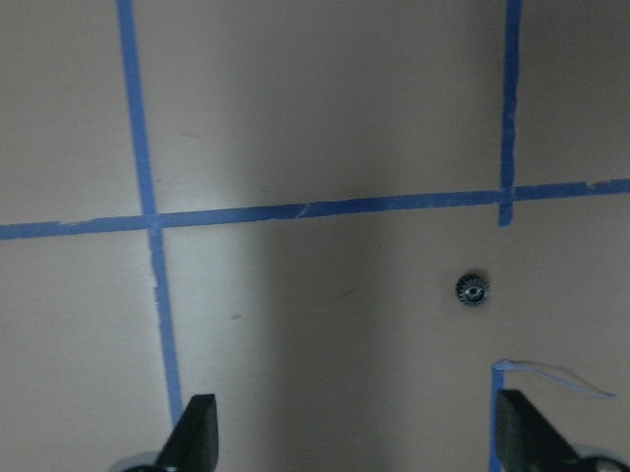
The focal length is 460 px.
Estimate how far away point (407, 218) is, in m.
0.316
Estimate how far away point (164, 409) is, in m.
0.345
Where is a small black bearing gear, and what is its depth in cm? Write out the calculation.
Pixel: (473, 287)
Endpoints: (472, 274), (472, 307)
Size in pixels = 307 - 274 = 33 px
Physical size ≈ 2.4 cm
Depth = focal length * physical size / size in pixels = 460 * 2.4 / 33 = 33.5 cm
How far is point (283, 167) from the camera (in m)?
0.309
